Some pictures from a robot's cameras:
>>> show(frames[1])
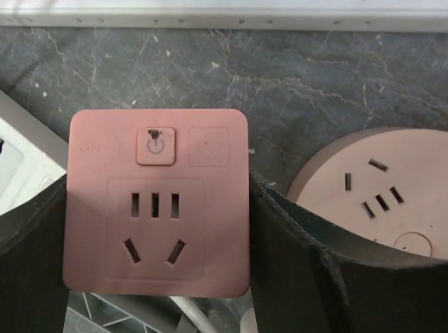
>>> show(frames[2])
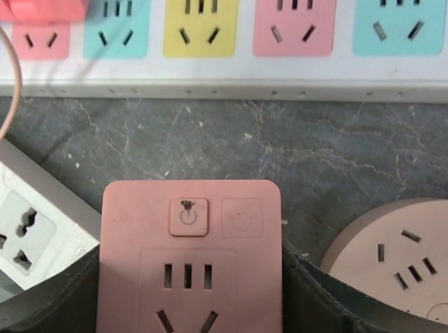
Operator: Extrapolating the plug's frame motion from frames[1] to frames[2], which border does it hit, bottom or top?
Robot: bottom
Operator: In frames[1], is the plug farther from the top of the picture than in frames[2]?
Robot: no
